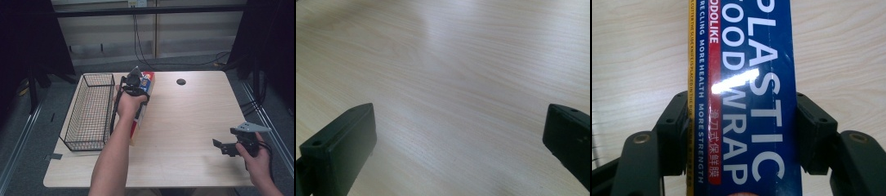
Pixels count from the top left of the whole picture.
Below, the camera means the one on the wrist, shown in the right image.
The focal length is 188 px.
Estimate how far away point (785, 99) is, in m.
0.086
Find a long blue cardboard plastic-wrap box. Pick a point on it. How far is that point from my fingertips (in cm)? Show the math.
Where the fingertips would meet: pixel (736, 104), depth ~ 11.4 cm
Long blue cardboard plastic-wrap box: pixel (744, 75), depth ~ 8.5 cm
Forward = object depth - fingertip depth = 8.5 - 11.4 = -2.9 cm
Right of the fingertips ~ 0.1 cm
Down from the fingertips ~ -1.5 cm
Straight-line distance = sqrt(forward**2 + right**2 + down**2) = sqrt((-2.9)**2 + 0.1**2 + (-1.5)**2) = 3.3 cm
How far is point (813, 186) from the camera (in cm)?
22.7
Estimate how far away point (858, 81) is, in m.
0.248
